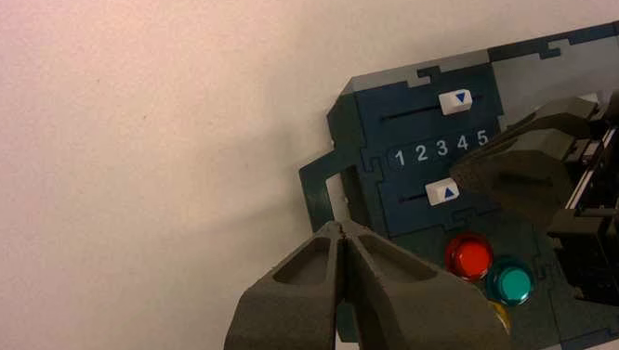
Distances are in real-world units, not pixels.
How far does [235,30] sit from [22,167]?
0.689ft

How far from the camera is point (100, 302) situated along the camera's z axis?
332mm

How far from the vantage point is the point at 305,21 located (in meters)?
0.353

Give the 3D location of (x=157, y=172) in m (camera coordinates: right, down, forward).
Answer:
(-0.127, -0.002, 0.339)

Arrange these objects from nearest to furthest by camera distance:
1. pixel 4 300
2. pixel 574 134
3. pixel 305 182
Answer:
1. pixel 574 134
2. pixel 305 182
3. pixel 4 300

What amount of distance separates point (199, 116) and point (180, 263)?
0.125m

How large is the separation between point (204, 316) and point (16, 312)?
15.0 cm

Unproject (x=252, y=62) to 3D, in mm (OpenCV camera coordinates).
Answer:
(-49, -98, 348)

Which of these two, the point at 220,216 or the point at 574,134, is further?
the point at 220,216

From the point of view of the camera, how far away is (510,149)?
202 millimetres

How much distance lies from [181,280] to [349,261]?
10.14 inches

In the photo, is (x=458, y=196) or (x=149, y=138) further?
(x=149, y=138)

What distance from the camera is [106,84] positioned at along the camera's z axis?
33.8 centimetres

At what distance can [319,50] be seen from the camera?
0.353 m

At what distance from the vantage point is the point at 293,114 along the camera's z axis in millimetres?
349

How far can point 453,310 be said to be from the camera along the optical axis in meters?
0.075

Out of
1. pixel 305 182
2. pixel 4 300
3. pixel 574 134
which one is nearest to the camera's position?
pixel 574 134

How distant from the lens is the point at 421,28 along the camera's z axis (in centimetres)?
36.0

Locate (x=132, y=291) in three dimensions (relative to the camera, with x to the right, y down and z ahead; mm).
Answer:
(-146, 97, 335)

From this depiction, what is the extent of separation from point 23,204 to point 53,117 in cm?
7.6

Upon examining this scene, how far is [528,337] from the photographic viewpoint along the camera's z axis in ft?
0.895

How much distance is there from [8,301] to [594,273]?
15.62 inches
